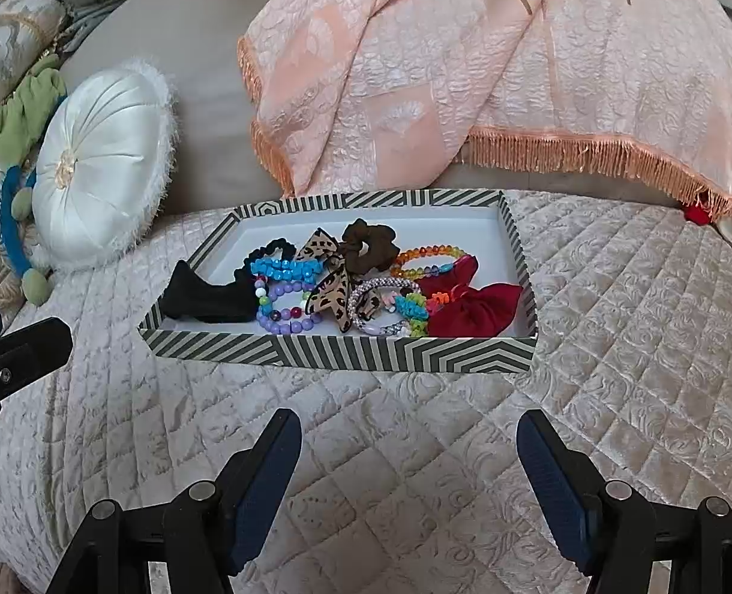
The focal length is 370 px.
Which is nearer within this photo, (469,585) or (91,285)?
(469,585)

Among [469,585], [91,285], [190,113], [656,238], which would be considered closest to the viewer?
[469,585]

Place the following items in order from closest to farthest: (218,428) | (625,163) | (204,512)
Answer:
(204,512)
(218,428)
(625,163)

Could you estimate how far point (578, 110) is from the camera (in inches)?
14.54

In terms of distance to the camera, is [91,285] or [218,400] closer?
[218,400]

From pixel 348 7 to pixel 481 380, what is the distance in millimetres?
504

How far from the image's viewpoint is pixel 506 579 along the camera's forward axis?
5.24 inches

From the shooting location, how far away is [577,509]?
2.38 inches

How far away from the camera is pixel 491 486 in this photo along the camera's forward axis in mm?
178

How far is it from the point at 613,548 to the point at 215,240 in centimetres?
44.2

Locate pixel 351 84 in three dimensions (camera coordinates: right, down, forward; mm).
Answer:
(-26, -293, 451)

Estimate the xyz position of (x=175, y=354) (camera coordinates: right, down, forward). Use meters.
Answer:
(-0.173, 0.049, 0.301)

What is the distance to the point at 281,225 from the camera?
0.45 m

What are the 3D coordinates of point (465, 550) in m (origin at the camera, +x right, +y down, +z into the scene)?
(0.048, 0.129, 0.151)

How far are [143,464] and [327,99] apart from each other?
46.7cm

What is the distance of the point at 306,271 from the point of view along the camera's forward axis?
34.5 cm

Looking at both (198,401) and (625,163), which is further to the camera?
(625,163)

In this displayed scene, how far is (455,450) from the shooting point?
202 mm

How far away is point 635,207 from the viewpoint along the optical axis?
409 mm

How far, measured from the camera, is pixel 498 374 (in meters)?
0.24

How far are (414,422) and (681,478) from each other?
0.593ft

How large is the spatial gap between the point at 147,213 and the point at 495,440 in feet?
1.83

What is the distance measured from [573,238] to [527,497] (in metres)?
0.29
